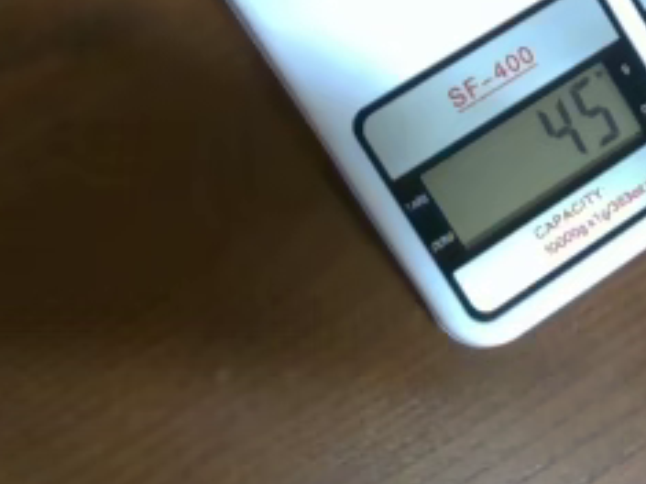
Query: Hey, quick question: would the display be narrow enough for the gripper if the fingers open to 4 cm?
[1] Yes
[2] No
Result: [1]
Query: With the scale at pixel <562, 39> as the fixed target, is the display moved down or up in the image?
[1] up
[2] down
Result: [1]
